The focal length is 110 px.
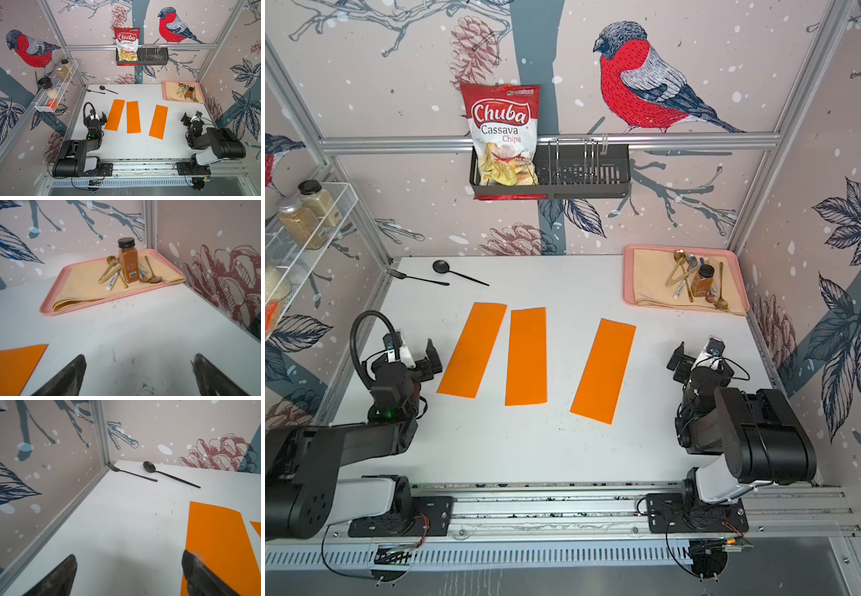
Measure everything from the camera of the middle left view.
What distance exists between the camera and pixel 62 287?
363 millimetres

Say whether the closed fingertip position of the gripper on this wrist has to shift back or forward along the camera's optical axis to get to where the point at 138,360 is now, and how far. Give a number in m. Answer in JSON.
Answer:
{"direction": "forward", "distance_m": 0.077}

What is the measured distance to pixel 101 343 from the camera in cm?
20.3

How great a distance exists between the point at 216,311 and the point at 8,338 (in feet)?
1.414

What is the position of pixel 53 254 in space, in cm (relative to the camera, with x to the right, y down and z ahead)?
(-29.2, -15.4, 43.9)

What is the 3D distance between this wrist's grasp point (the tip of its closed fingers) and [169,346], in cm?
10.6

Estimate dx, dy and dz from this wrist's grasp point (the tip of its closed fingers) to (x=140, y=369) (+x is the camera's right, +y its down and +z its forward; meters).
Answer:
(0.007, 0.049, 0.067)

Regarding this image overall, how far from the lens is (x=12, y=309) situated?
0.317 metres

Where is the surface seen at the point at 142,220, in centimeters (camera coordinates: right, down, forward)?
(5.6, -31.6, 47.6)

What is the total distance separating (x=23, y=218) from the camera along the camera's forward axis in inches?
14.66

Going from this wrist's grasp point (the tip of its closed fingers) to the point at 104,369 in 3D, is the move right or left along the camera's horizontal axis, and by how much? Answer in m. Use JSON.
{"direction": "left", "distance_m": 0.046}

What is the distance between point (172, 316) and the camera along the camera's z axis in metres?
0.224

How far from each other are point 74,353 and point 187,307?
23.6 centimetres

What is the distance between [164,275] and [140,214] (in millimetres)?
314

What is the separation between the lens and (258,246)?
172mm

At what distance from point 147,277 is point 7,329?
35.0cm

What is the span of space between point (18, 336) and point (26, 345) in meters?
0.040

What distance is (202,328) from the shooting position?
195 millimetres

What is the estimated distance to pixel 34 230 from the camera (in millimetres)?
394

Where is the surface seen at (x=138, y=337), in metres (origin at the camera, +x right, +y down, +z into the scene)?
(0.017, 0.067, 0.202)

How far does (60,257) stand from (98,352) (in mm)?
412

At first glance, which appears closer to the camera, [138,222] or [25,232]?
[25,232]

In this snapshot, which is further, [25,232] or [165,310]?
[25,232]

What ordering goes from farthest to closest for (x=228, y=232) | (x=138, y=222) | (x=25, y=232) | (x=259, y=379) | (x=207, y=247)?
(x=138, y=222), (x=25, y=232), (x=207, y=247), (x=228, y=232), (x=259, y=379)

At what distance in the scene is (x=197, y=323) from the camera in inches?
8.00

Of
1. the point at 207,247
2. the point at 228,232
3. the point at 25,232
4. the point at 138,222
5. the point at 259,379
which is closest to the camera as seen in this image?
the point at 259,379

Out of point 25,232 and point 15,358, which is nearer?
point 15,358
